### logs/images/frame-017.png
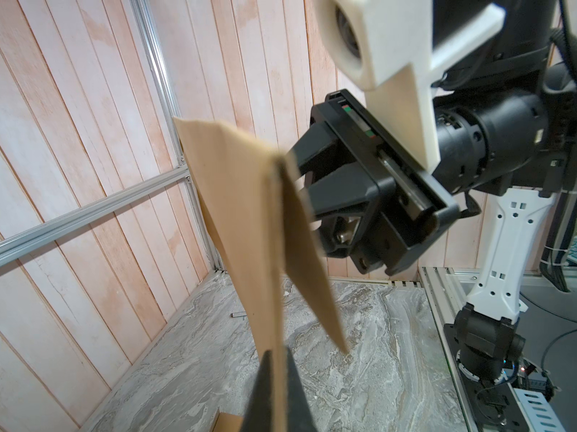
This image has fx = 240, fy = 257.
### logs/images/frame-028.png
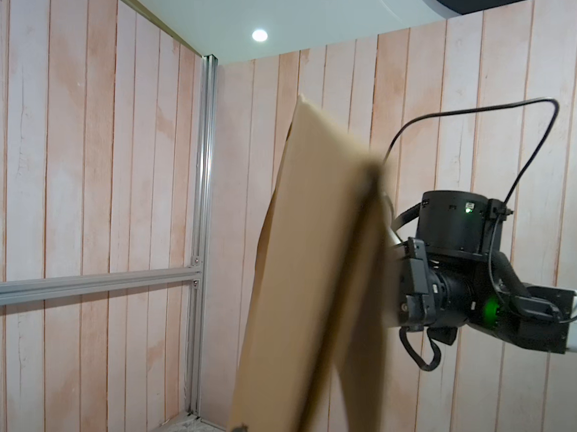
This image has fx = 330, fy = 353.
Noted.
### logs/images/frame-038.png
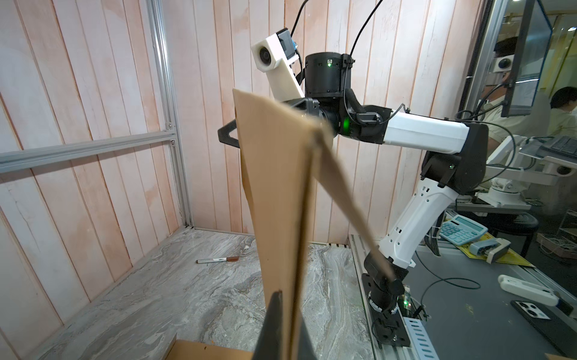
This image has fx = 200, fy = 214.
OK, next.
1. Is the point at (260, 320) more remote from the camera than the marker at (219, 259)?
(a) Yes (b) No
b
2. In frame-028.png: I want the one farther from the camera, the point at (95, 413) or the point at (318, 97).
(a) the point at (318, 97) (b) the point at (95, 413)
a
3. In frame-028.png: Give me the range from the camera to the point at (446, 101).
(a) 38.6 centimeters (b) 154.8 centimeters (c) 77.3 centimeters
c
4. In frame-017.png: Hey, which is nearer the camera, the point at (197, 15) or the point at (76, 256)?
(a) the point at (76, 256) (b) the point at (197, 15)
a
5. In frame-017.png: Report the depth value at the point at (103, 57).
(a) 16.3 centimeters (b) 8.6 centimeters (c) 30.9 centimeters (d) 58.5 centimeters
d
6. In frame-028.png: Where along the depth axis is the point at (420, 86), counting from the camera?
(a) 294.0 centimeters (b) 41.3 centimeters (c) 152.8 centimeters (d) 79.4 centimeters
d
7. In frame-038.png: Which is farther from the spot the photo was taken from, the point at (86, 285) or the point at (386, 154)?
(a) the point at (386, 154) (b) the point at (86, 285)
a
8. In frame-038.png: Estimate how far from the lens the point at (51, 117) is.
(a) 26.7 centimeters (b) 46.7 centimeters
b
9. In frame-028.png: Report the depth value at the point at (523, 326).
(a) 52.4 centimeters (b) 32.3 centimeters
b
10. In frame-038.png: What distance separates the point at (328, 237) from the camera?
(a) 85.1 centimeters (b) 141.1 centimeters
a
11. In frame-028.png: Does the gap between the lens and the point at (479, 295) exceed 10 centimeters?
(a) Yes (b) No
a
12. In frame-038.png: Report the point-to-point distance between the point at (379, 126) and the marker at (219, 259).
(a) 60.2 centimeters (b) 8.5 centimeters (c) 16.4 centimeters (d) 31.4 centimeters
a
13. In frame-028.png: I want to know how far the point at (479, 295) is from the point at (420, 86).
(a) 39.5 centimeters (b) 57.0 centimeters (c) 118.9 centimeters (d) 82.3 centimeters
b
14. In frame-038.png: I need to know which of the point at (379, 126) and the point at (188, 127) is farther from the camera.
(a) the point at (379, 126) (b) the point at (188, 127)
b
